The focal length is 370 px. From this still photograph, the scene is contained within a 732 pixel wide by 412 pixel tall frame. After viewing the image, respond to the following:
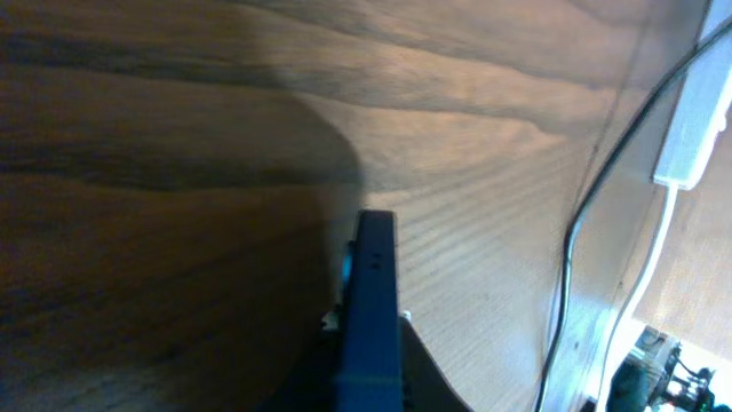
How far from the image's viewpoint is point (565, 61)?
0.14 meters

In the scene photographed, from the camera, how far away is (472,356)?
0.546ft

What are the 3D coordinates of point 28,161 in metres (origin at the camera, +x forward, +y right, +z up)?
(0.046, -0.043, 0.006)

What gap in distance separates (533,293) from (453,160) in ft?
0.40

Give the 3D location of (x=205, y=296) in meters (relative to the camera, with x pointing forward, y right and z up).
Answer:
(0.069, -0.030, -0.017)

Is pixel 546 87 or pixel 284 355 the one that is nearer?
pixel 284 355

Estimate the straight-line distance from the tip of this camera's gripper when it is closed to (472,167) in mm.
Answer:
61

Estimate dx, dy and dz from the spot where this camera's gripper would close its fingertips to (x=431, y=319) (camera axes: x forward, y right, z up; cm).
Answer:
(3.5, 2.3, -0.6)

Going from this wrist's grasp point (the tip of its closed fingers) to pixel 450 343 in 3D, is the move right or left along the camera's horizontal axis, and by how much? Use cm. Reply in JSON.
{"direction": "right", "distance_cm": 3.3}

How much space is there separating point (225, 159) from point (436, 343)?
107 mm

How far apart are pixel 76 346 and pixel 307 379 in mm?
36

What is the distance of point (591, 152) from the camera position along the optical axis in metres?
0.19

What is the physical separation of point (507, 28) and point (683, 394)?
2439 mm

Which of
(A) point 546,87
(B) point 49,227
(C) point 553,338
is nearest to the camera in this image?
(B) point 49,227

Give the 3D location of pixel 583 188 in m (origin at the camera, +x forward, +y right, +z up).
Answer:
(0.199, 0.116, 0.010)

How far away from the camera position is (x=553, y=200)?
17.4 centimetres

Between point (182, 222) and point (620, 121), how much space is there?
9.15 inches

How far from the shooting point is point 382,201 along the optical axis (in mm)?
93

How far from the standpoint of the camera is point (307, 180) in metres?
0.08

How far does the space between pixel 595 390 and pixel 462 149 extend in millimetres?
509

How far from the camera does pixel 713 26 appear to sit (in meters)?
0.26

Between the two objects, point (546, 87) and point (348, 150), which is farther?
point (546, 87)

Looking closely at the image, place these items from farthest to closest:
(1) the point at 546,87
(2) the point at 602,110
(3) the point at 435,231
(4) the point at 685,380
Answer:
(4) the point at 685,380 → (2) the point at 602,110 → (1) the point at 546,87 → (3) the point at 435,231

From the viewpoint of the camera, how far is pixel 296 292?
0.275 feet

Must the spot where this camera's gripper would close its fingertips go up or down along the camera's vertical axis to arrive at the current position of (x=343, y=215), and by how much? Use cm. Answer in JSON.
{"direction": "up", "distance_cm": 3.2}

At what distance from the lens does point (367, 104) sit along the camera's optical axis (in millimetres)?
80

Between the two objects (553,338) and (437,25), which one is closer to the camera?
(437,25)
